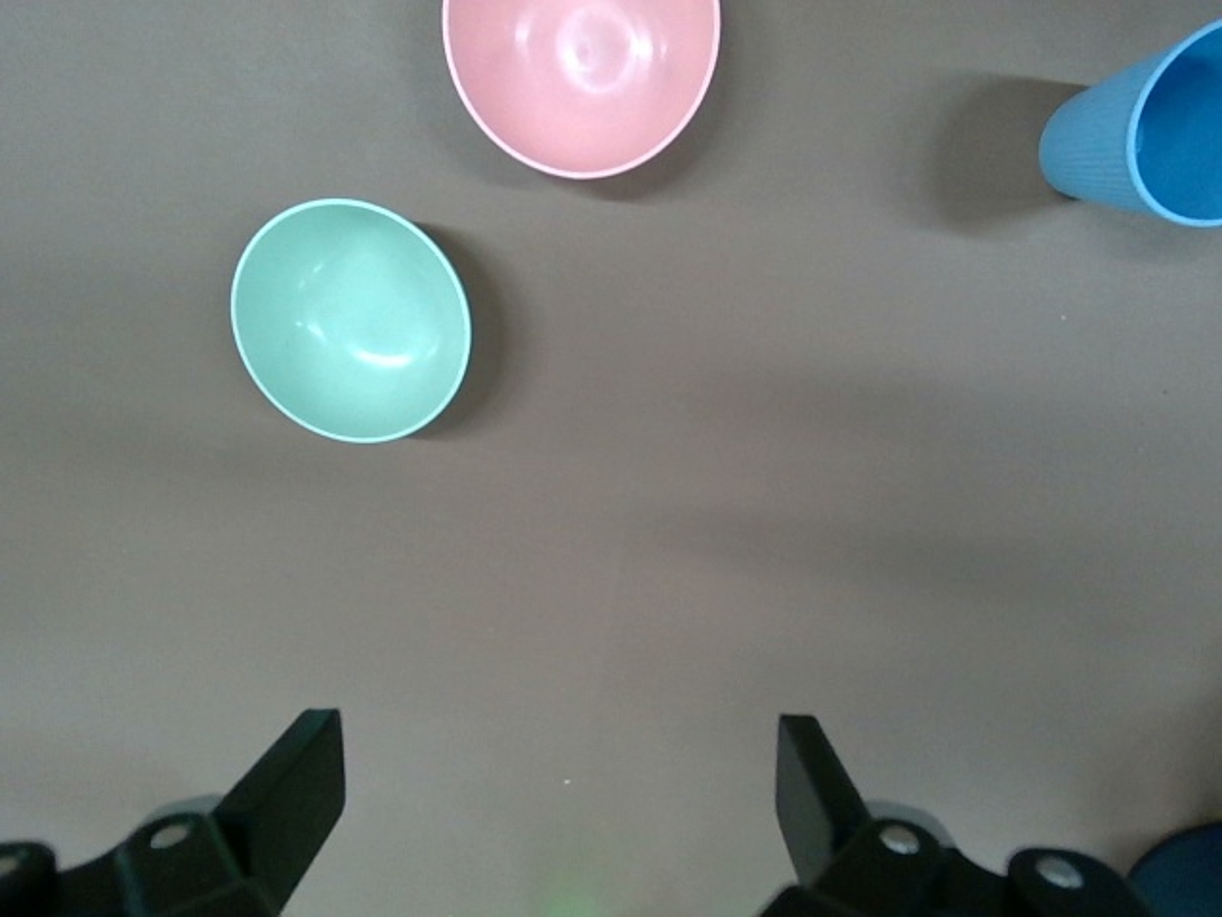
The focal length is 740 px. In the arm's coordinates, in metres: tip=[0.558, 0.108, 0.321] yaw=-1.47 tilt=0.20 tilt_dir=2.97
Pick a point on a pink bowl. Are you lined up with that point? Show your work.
Pink bowl: pixel (583, 79)
Going straight down, the gripper lands at: (620, 402)
Gap right in the image ≈ -0.018 m
Gap up in the image ≈ 0.186 m
Image right, in the arm's axes = (cos(yaw), sin(yaw)) = (cos(-1.47), sin(-1.47)) = (0.101, -0.995)
Image up, in the arm's axes = (-sin(yaw), cos(yaw)) = (0.995, 0.101)
Move = gap right · image right + gap up · image up = -0.018 · (0.101, -0.995) + 0.186 · (0.995, 0.101) = (0.183, 0.037) m
Target = tip + move = (0.558, 0.108) + (0.183, 0.037) = (0.741, 0.145) m
Distance to move = √(0.183² + 0.037²) = 0.187 m
Lined up (within 0.02 m)? 0.187 ≥ 0.02, so no
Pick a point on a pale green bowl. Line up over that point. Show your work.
Pale green bowl: pixel (348, 318)
Going straight down, the gripper lands at: (620, 402)
Gap right in the image ≈ -0.166 m
Gap up in the image ≈ 0.056 m
Image right, in the arm's axes = (cos(yaw), sin(yaw)) = (cos(-1.47), sin(-1.47)) = (0.101, -0.995)
Image up, in the arm's axes = (-sin(yaw), cos(yaw)) = (0.995, 0.101)
Move = gap right · image right + gap up · image up = -0.166 · (0.101, -0.995) + 0.056 · (0.995, 0.101) = (0.039, 0.171) m
Target = tip + move = (0.558, 0.108) + (0.039, 0.171) = (0.597, 0.279) m
Distance to move = √(0.039² + 0.171²) = 0.175 m
Lined up to begin with (within 0.02 m)? 0.175 ≥ 0.02, so no
